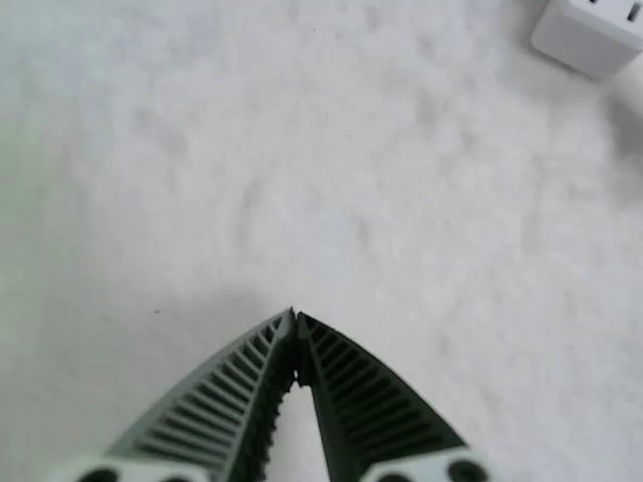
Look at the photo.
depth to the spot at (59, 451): 12.1 cm
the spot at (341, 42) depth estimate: 12.9 cm
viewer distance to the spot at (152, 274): 12.5 cm
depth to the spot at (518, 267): 12.2 cm
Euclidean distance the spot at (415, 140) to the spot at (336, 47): 3.5 cm
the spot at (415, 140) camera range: 12.6 cm
